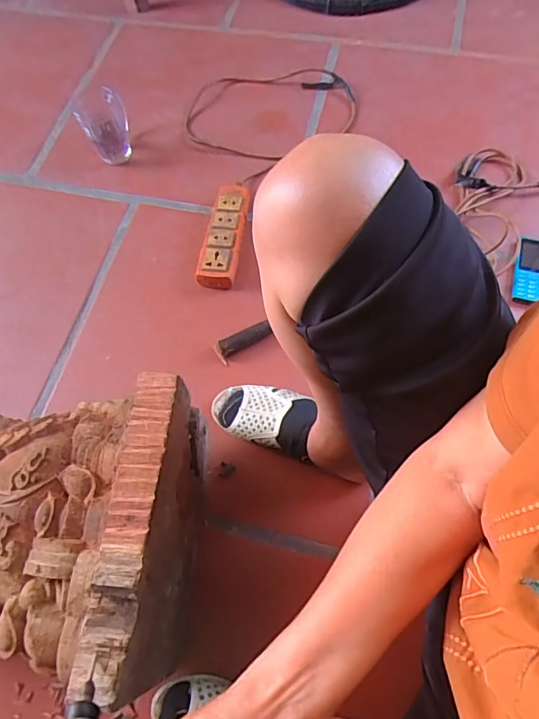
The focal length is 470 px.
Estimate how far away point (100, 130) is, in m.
0.84
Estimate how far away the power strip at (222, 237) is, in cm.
80.6
